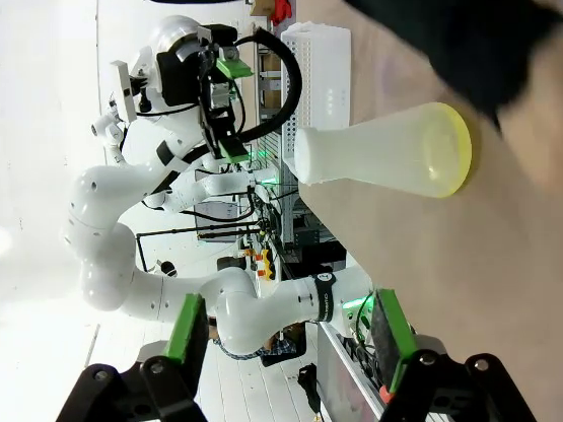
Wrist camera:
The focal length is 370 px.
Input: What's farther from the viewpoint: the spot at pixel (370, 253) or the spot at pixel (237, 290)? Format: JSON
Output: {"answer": "spot at pixel (237, 290)"}
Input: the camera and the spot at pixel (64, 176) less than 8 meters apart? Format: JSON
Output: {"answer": true}
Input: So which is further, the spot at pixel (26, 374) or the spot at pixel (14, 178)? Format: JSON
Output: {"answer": "spot at pixel (14, 178)"}
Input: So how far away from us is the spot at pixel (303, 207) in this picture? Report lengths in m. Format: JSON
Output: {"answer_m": 2.17}
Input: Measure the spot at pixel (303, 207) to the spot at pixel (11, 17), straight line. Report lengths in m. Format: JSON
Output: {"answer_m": 4.43}
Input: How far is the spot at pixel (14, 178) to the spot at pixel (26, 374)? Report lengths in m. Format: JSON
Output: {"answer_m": 2.54}
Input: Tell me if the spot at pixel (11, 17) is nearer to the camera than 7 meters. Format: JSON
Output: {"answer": true}
